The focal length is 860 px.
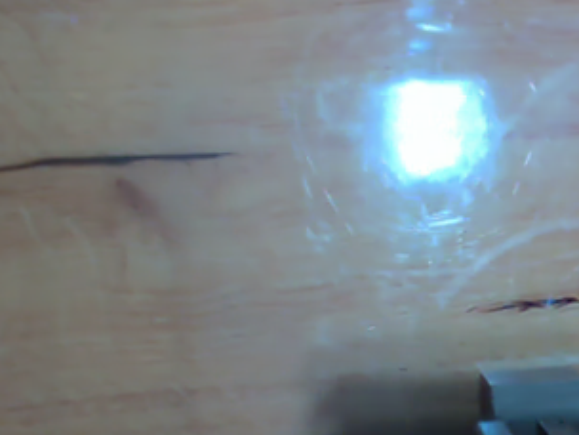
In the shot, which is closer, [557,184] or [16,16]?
[557,184]

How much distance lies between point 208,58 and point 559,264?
0.142 m

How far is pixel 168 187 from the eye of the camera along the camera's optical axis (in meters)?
0.309

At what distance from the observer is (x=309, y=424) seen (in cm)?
29.9

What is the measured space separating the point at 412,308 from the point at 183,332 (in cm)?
8.0

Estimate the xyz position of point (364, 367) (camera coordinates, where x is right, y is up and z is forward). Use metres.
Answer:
(0.026, -0.052, 0.297)

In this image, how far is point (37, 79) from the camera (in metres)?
0.316

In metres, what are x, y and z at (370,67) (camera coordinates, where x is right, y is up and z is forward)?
(0.028, 0.052, 0.302)

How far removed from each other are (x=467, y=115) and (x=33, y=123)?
15.2 cm

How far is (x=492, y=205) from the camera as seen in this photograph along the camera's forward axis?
0.966ft

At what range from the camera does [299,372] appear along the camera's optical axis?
0.984ft

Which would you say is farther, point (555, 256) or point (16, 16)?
point (16, 16)

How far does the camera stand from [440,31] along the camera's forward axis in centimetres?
29.9

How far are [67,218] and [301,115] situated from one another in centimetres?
9.0

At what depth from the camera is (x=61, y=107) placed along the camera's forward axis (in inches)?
12.39

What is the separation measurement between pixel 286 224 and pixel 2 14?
0.407ft

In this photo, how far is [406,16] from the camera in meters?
0.301

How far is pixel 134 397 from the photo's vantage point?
0.307 m

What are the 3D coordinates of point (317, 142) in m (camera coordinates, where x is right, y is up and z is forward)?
(0.010, 0.026, 0.303)

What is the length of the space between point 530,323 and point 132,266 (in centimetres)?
14.1
